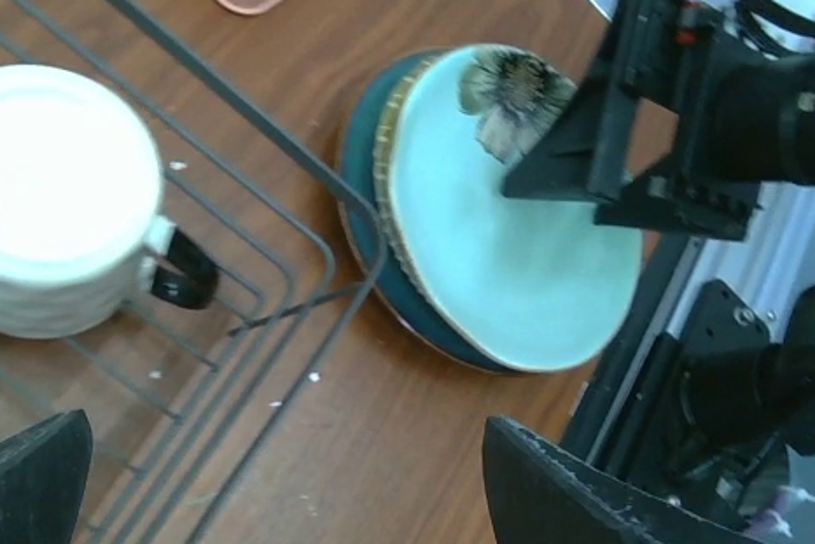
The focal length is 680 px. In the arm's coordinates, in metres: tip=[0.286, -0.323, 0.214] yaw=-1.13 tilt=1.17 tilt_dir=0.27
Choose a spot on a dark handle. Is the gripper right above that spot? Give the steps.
Dark handle: at (191, 291)
Spot straight below the gripper: (143, 477)
Error right in the picture ≈ 0.007 m
Error up in the picture ≈ 0.075 m
Picture right, in the arm's axes = (cos(yaw), sin(yaw)) = (cos(-1.13), sin(-1.13)) = (0.427, -0.904)
Picture up, in the arm's axes = (-sin(yaw), cos(yaw)) = (0.904, 0.427)
Move = error right · picture right + error up · picture up = 0.007 · (0.427, -0.904) + 0.075 · (0.904, 0.427) = (0.071, 0.026) m
Goal = tip + move = (0.286, -0.323) + (0.071, 0.026) = (0.357, -0.297) m
Length of the move = √(0.071² + 0.026²) = 0.076 m
Lined up (within 0.02 m)? 0.076 ≥ 0.02, so no
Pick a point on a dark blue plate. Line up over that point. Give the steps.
Dark blue plate: at (397, 291)
Spot straight below the gripper: (143, 477)
Error right in the picture ≈ 0.123 m
Error up in the picture ≈ 0.098 m
Picture right, in the arm's axes = (cos(yaw), sin(yaw)) = (cos(-1.13), sin(-1.13)) = (0.427, -0.904)
Picture up, in the arm's axes = (-sin(yaw), cos(yaw)) = (0.904, 0.427)
Move = error right · picture right + error up · picture up = 0.123 · (0.427, -0.904) + 0.098 · (0.904, 0.427) = (0.141, -0.069) m
Goal = tip + move = (0.286, -0.323) + (0.141, -0.069) = (0.427, -0.392) m
Length of the move = √(0.141² + (-0.069)²) = 0.157 m
Lined up to begin with (within 0.02 m)? 0.157 ≥ 0.02, so no
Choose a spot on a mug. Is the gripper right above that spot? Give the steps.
Mug: at (32, 165)
Spot straight below the gripper: (143, 477)
Error right in the picture ≈ -0.061 m
Error up in the picture ≈ 0.096 m
Picture right, in the arm's axes = (cos(yaw), sin(yaw)) = (cos(-1.13), sin(-1.13)) = (0.427, -0.904)
Picture up, in the arm's axes = (-sin(yaw), cos(yaw)) = (0.904, 0.427)
Move = error right · picture right + error up · picture up = -0.061 · (0.427, -0.904) + 0.096 · (0.904, 0.427) = (0.061, 0.096) m
Goal = tip + move = (0.286, -0.323) + (0.061, 0.096) = (0.347, -0.227) m
Length of the move = √(0.061² + 0.096²) = 0.114 m
Lined up (within 0.02 m)? 0.114 ≥ 0.02, so no
